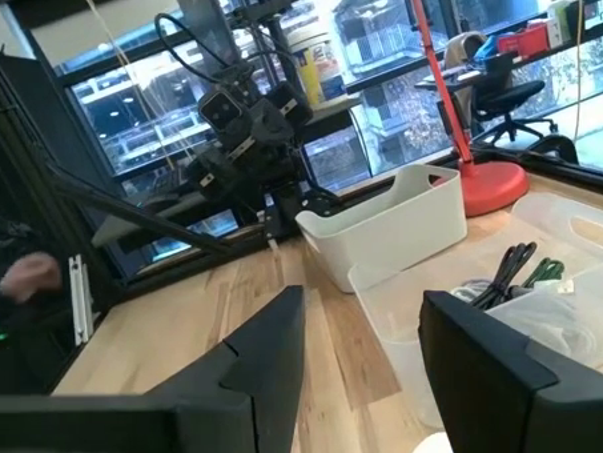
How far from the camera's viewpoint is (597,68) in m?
3.372

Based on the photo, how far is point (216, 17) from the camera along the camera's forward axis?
3.888 feet

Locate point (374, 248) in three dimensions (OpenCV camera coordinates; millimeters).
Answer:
(82, 25, 482)

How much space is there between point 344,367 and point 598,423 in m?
0.353

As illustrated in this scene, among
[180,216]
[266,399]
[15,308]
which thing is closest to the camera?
[266,399]

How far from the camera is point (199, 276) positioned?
0.757 metres

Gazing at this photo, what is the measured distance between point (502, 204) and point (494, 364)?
548mm

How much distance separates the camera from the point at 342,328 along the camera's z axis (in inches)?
17.33

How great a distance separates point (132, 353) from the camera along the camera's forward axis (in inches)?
22.63

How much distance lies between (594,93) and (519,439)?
4.262 m

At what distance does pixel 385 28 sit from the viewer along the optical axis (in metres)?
3.363

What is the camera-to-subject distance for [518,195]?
0.563 metres

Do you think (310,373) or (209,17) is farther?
(209,17)

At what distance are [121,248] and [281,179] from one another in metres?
0.523

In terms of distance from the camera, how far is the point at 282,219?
763mm

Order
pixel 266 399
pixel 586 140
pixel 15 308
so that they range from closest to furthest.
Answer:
1. pixel 266 399
2. pixel 15 308
3. pixel 586 140

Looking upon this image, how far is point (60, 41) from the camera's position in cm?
330.5

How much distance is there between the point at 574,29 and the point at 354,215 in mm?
2492

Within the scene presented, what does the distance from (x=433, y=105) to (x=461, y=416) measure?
3.636 m

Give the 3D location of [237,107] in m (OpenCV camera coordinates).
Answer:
(-0.085, -0.160, 0.588)

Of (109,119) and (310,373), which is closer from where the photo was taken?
(310,373)

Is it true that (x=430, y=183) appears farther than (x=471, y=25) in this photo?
No

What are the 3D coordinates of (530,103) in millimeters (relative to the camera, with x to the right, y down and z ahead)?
(1867, -1004, 3420)
